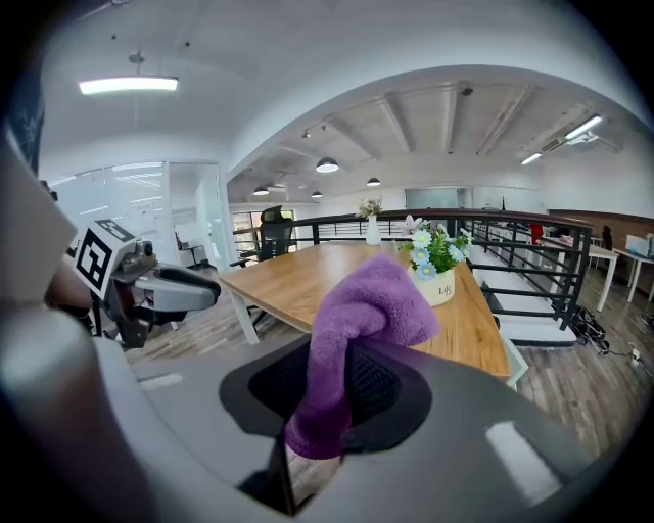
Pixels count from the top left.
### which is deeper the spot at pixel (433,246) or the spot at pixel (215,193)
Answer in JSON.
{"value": "spot at pixel (215,193)"}

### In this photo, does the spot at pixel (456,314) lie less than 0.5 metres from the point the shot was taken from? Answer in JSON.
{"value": true}

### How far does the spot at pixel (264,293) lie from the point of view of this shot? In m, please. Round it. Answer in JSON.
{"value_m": 0.5}

